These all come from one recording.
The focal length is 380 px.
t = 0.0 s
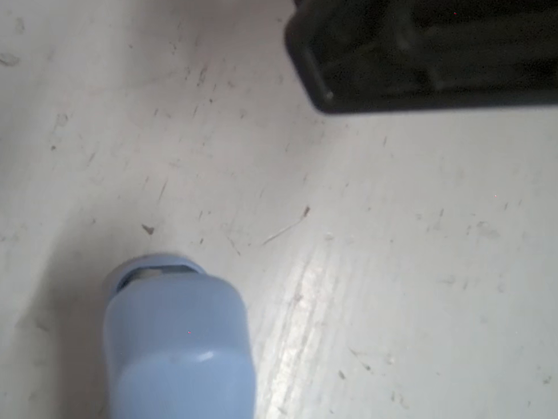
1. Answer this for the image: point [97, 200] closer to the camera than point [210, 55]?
Yes
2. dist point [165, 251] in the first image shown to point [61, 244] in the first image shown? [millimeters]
27 mm
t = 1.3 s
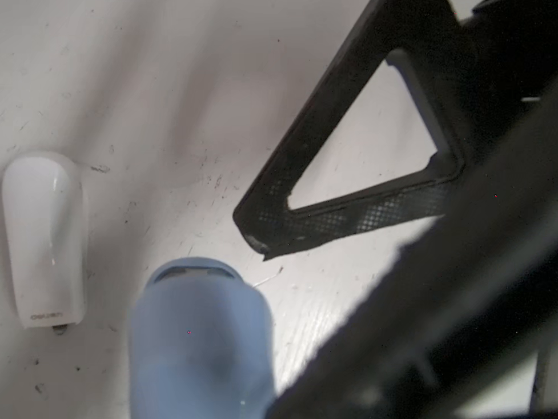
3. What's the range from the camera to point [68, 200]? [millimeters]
123 mm
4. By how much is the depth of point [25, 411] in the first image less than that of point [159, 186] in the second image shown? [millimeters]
91 mm
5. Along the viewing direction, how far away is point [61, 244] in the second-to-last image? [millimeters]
90 mm
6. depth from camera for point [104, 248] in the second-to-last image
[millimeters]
94 mm
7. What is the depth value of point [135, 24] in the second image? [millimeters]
192 mm
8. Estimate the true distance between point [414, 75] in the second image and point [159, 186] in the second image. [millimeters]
108 mm
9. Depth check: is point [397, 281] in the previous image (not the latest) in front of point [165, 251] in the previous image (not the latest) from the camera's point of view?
No
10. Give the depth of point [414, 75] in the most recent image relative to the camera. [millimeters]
115 mm
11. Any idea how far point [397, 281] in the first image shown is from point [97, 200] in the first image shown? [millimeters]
91 mm
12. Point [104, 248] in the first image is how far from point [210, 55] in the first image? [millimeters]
61 mm
